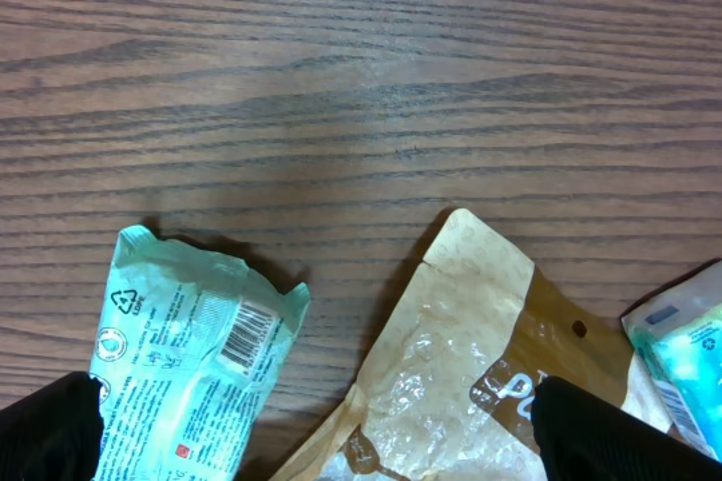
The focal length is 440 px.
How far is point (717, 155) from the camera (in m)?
0.177
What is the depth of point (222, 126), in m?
0.172
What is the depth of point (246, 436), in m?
0.181
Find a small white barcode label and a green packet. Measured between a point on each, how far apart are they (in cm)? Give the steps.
Small white barcode label: pixel (257, 319), depth ≈ 16.8 cm
Green packet: pixel (198, 325), depth ≈ 16.6 cm
Gap across the image ≈ 2.2 cm
Depth gap = 16.8 - 16.6 = 0.2 cm
Straight-line distance = sqrt(gap across the image^2 + depth gap^2) = sqrt(2.2^2 + 0.2^2) = 2.2 cm
